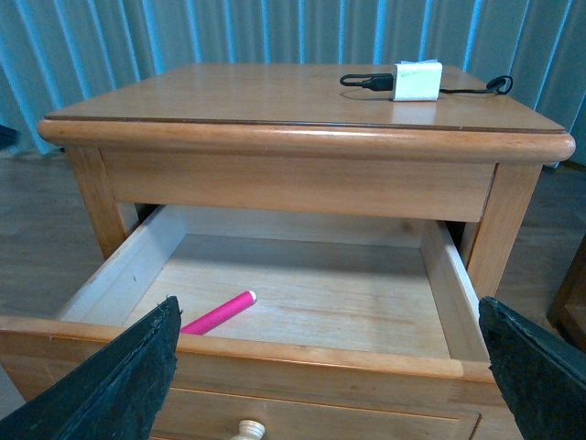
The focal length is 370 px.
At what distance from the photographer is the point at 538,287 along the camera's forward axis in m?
0.872

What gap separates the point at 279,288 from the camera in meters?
0.431

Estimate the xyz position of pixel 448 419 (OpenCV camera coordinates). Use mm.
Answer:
(98, 123, 229)

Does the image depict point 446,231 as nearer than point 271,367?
No

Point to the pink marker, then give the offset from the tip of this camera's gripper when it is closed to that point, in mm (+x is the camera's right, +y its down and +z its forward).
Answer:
[217, 313], offset (-88, 72, 284)

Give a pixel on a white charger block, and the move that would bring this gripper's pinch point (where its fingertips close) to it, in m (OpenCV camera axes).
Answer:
[417, 82], offset (0.117, -0.165, 0.262)

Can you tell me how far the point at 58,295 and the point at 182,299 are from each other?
0.650 meters

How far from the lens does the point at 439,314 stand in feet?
1.264

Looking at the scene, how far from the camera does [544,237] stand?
3.500 ft

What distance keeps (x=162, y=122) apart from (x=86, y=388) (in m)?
0.302

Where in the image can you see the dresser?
(302,137)

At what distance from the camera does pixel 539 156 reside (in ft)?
0.964

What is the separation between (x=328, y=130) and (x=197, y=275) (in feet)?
0.825

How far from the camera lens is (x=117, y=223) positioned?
403mm

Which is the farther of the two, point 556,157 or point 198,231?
point 198,231

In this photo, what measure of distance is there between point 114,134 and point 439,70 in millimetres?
314

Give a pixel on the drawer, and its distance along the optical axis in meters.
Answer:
(322, 357), 0.221 meters

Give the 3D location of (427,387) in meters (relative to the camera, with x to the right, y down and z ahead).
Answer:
(0.079, 0.097, 0.215)

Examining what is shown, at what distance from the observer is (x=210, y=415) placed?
0.853 feet

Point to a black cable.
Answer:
(363, 82)

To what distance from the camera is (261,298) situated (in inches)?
16.45

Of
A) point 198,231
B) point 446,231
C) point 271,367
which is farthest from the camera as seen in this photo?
point 198,231
